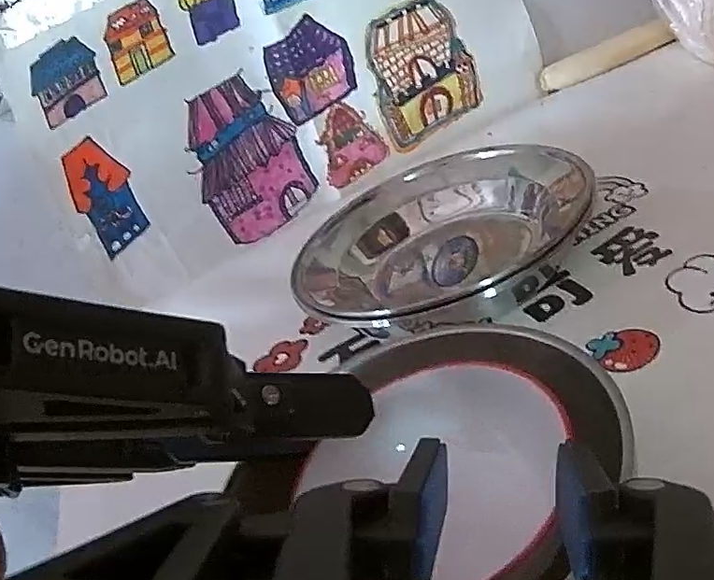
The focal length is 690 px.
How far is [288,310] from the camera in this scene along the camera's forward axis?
39.3 centimetres

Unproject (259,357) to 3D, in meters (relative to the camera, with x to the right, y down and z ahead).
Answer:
(-0.053, 0.035, 0.366)

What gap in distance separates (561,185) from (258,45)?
224mm

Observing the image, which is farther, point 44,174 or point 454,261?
point 44,174

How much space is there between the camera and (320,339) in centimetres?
35.5

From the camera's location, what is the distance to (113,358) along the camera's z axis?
13.0 centimetres

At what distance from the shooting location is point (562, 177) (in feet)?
1.107

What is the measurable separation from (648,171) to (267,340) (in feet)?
0.760

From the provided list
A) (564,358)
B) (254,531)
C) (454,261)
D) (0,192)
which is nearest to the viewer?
(254,531)

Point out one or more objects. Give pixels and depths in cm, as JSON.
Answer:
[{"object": "large steel plate", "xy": [448, 242], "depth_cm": 36.7}]

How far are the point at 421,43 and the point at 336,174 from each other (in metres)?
0.111

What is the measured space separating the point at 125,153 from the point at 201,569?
397mm

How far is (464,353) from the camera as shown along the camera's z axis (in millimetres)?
187

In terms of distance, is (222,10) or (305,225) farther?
(305,225)

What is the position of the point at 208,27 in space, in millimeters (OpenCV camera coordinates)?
(-101, -166, 418)

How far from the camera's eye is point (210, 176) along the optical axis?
0.454 meters

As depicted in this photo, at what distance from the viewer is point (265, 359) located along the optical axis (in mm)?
362

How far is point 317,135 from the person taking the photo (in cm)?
46.7
